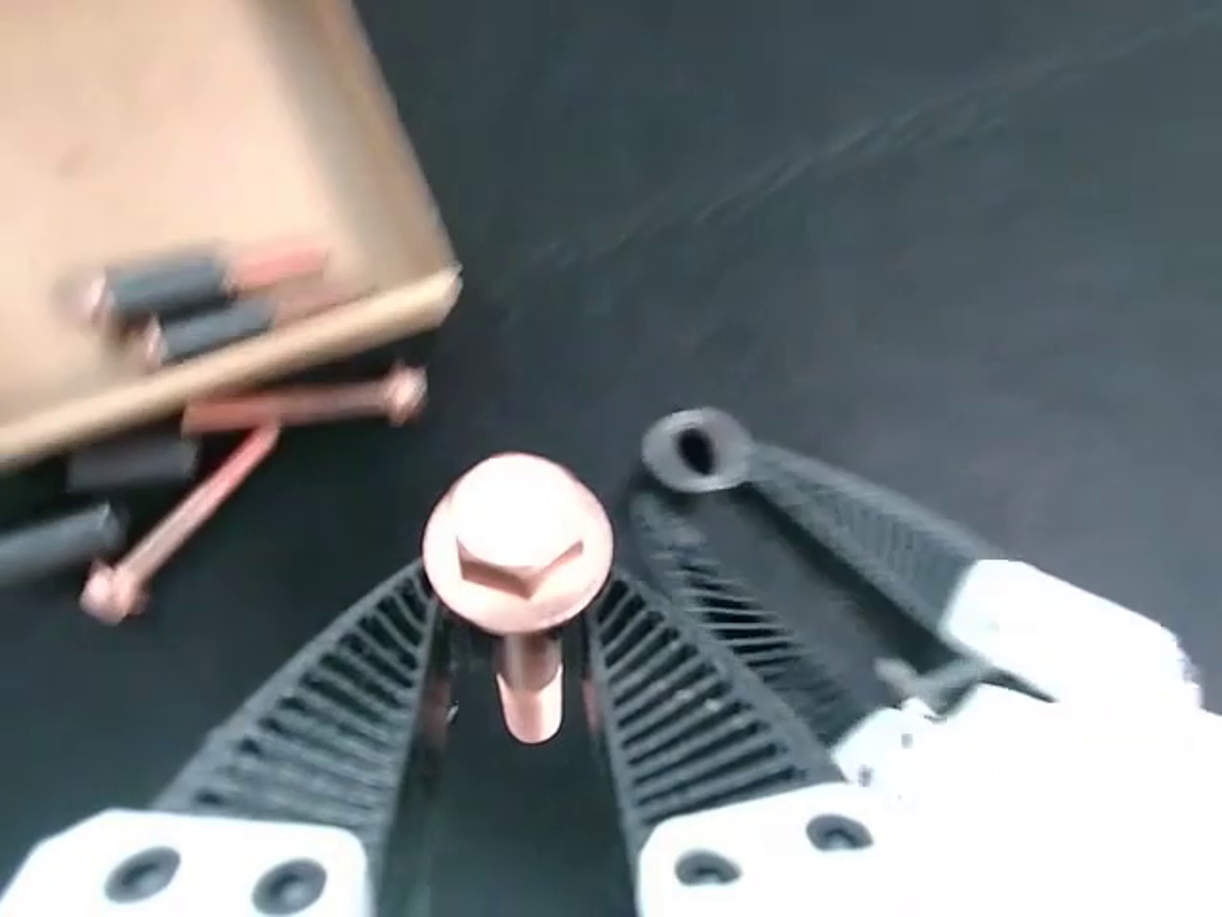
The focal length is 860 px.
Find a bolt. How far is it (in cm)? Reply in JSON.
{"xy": [518, 545], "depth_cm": 10.1}
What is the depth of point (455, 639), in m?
0.114
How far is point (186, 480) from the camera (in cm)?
27.6
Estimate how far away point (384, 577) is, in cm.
28.7
